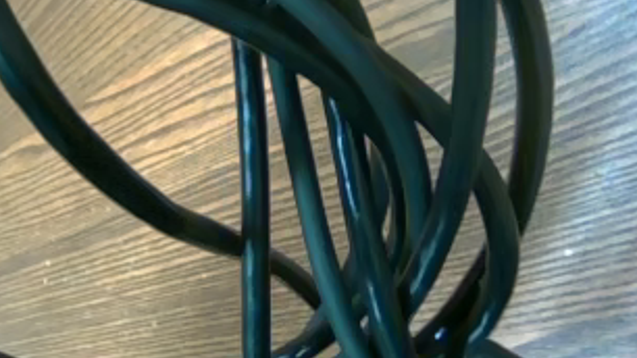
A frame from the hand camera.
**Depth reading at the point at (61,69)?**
about 39.3 centimetres

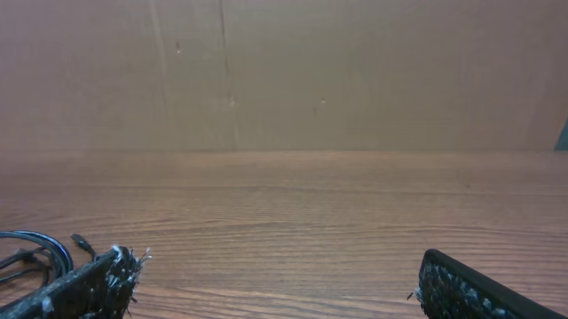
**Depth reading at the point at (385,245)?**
about 35.8 centimetres

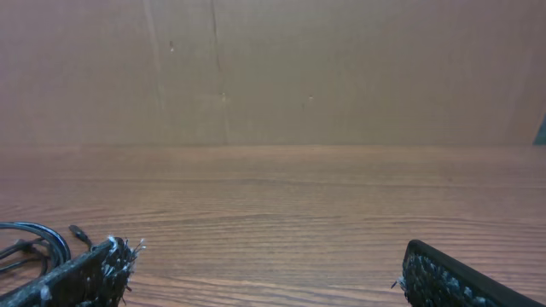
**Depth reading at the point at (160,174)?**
about 54.1 centimetres

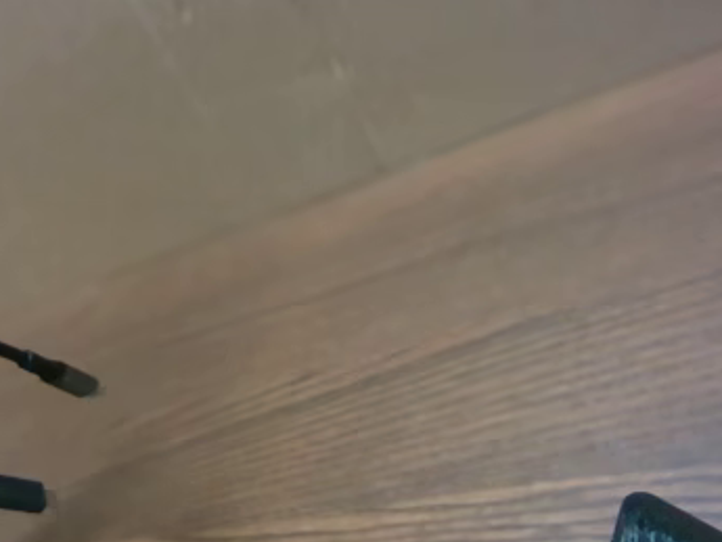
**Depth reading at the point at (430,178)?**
about 63.0 centimetres

